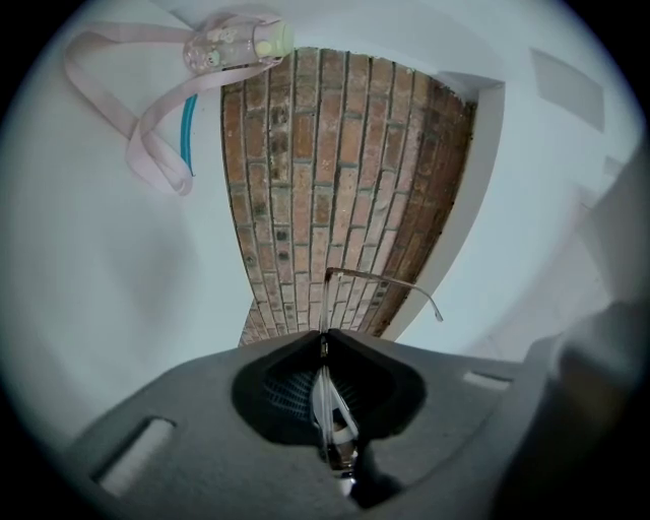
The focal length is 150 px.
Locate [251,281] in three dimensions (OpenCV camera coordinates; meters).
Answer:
(-0.299, 0.093, 0.586)

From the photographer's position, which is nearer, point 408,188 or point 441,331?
point 408,188

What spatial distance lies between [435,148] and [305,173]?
393 millimetres

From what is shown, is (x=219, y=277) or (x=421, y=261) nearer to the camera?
(x=219, y=277)

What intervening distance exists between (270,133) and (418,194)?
46.0 centimetres

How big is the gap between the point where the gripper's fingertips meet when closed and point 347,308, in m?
0.676

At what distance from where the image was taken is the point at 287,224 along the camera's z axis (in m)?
0.456

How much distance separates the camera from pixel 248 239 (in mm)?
472

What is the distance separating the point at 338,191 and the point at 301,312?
57.8cm

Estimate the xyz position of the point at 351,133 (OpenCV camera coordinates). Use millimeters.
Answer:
(68, -316, 320)

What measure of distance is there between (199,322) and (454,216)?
30.09 inches

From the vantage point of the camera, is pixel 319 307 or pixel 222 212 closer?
pixel 222 212

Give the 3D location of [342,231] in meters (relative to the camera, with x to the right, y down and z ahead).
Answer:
(0.057, -0.090, 0.484)

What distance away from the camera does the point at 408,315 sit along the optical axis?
0.626m

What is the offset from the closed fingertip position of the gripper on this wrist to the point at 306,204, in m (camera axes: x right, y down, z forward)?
(-0.061, -0.210, 0.314)

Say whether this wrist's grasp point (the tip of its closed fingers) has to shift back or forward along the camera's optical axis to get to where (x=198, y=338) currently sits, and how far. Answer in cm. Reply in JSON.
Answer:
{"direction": "forward", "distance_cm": 16.5}

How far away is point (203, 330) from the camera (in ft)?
0.973

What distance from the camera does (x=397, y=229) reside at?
49.4 centimetres

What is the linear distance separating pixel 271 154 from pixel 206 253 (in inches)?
11.59

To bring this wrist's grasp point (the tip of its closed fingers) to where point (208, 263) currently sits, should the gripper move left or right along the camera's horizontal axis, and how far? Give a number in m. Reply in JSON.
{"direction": "left", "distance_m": 0.294}

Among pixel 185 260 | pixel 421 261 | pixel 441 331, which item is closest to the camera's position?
pixel 185 260

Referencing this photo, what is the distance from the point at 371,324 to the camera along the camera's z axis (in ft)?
2.879

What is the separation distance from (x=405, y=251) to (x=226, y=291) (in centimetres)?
64.1

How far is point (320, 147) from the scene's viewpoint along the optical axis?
1.106ft

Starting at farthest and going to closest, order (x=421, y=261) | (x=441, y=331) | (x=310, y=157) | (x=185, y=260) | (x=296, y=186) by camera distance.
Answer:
(x=441, y=331), (x=421, y=261), (x=296, y=186), (x=310, y=157), (x=185, y=260)

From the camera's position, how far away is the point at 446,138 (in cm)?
31.6

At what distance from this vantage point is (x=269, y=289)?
620 millimetres
